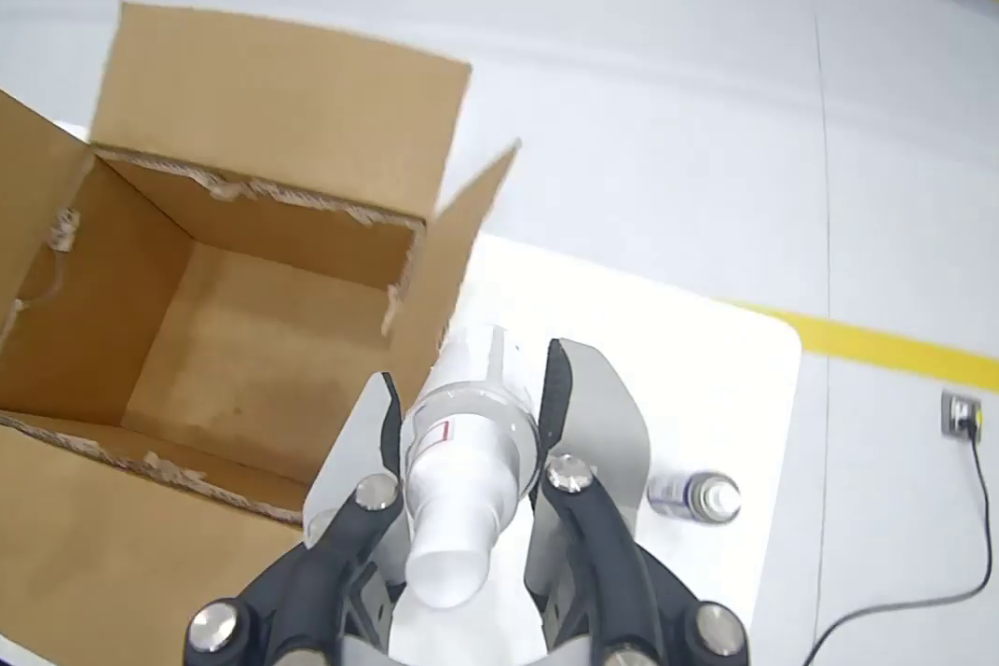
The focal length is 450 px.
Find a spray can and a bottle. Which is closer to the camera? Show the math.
Spray can: pixel (709, 498), depth ≈ 35.4 cm
Bottle: pixel (473, 450), depth ≈ 9.6 cm
Compare the depths: 9.6 < 35.4
Closer: bottle
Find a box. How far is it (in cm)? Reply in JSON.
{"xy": [154, 316], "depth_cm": 45.8}
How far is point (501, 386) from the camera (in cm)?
11.0
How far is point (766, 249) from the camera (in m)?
1.15
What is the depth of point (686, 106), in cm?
126.0
